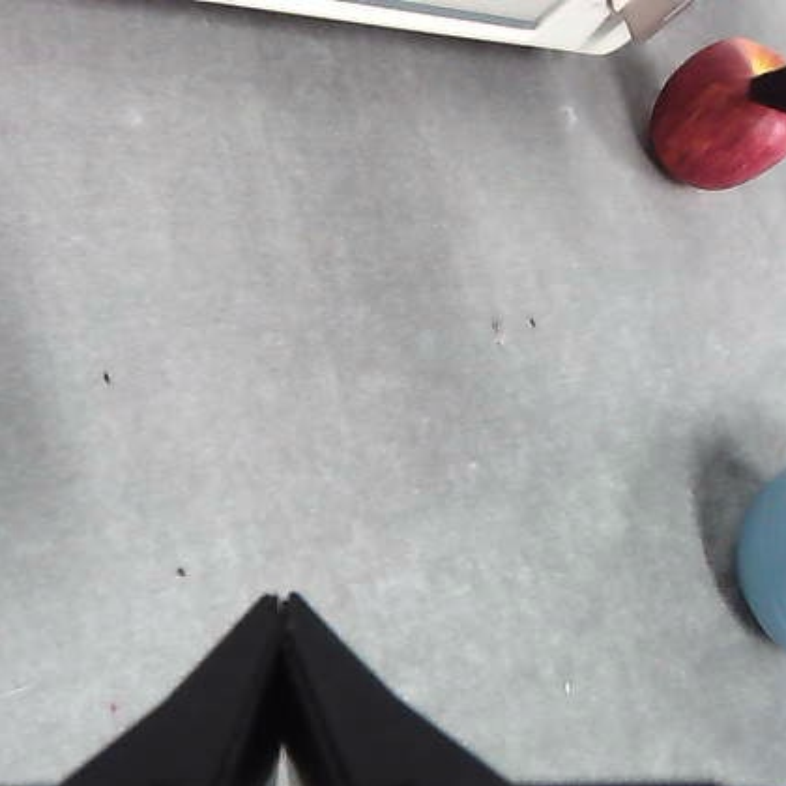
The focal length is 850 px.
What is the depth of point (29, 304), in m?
0.294
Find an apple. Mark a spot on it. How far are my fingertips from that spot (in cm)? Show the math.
Where the fingertips would meet: pixel (286, 654), depth ≈ 12.3 cm
Apple: pixel (717, 118), depth ≈ 44.6 cm
Ahead = object depth - fingertip depth = 44.6 - 12.3 = 32.3 cm
Right of the fingertips ≈ 22.8 cm
Down from the fingertips ≈ -20.3 cm
Total distance = √(ahead² + right² + down²) = √(32.3² + 22.8² + (-20.3)²) = 44.4 cm
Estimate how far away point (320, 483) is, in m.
0.333
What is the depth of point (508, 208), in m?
0.420
